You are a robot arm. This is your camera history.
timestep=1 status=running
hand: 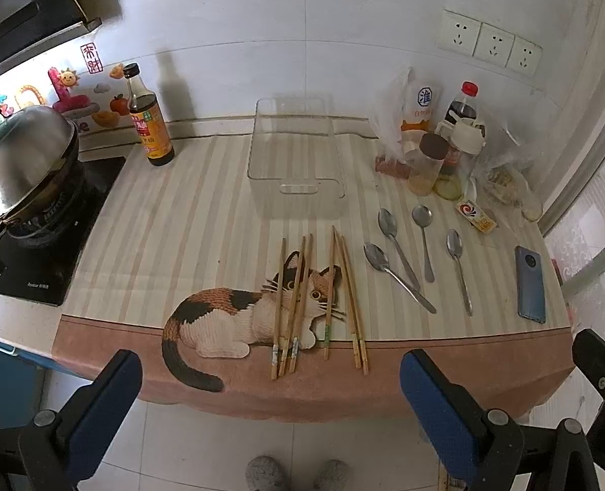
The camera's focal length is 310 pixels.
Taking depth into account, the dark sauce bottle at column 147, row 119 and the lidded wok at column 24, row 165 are 259 mm apart.
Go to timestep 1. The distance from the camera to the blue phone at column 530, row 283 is 481 mm.
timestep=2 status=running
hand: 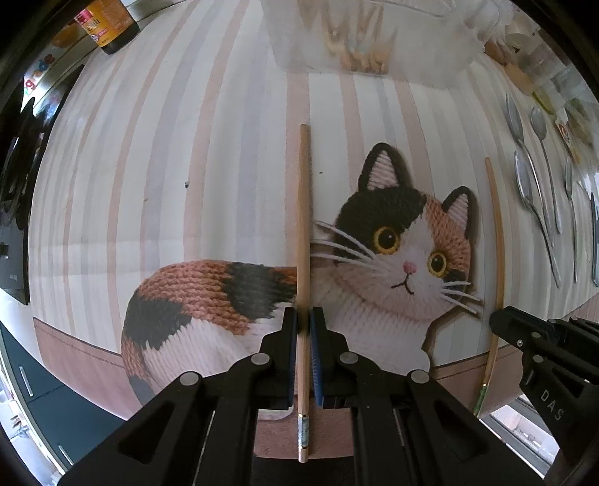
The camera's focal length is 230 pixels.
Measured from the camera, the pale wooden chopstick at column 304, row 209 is 127 mm away.
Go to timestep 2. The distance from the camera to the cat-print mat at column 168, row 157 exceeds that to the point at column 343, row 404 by 66 mm.
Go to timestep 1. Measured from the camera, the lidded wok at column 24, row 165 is 376 mm away.
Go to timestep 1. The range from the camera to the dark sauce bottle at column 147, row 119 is 522 mm.
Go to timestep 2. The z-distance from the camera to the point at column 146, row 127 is 129 mm.
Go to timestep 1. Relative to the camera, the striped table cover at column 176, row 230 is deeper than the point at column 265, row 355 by 114 mm.
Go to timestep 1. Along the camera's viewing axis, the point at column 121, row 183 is 595 mm out.
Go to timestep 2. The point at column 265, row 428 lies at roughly 123 mm from the camera.
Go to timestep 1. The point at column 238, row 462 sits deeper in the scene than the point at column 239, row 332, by 486 mm.
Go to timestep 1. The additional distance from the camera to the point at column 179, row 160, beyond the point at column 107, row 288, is 177 mm.
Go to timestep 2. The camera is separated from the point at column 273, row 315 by 125 mm.
